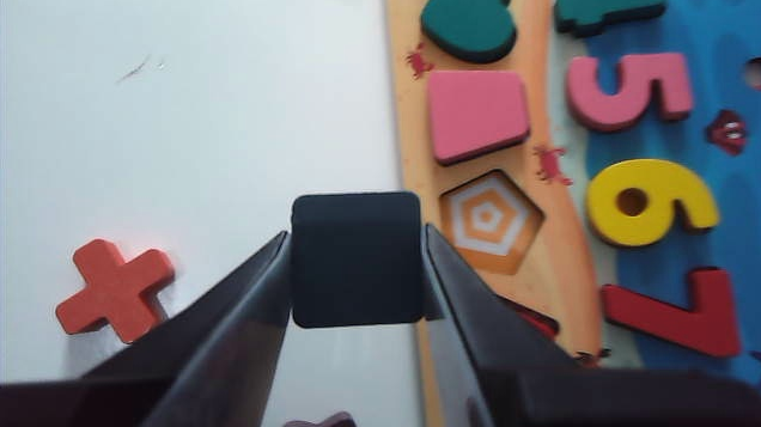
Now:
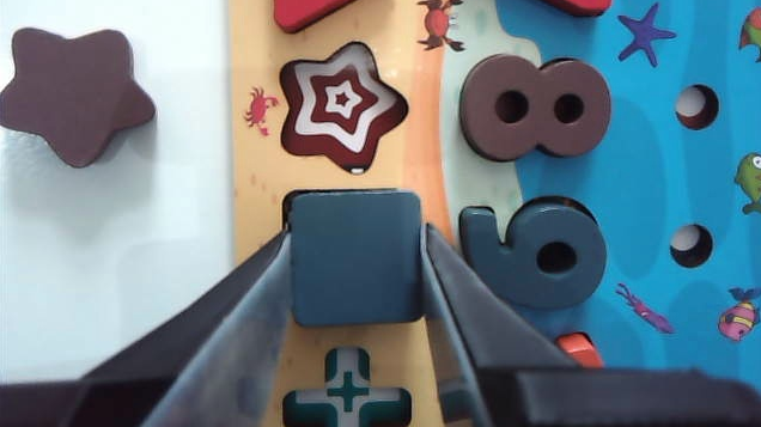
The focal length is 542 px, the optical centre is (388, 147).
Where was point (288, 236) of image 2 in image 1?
on the gripper
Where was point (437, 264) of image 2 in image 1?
on the gripper
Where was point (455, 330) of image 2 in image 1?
on the gripper
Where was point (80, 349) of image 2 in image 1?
out of view
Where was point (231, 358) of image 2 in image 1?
on the gripper
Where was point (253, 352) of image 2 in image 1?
on the gripper
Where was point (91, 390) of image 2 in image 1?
on the gripper
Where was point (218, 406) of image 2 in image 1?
on the gripper
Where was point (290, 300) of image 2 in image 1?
on the gripper
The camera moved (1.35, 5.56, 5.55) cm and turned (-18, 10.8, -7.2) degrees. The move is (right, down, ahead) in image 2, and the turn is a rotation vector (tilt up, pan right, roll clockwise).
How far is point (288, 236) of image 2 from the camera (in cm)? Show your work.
Match in image 1: it moves with the camera, so can't triangulate
Depth by eye ≈ 11.0 cm
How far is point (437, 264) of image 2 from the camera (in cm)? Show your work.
Match in image 1: it moves with the camera, so can't triangulate
Depth by eye ≈ 9.7 cm
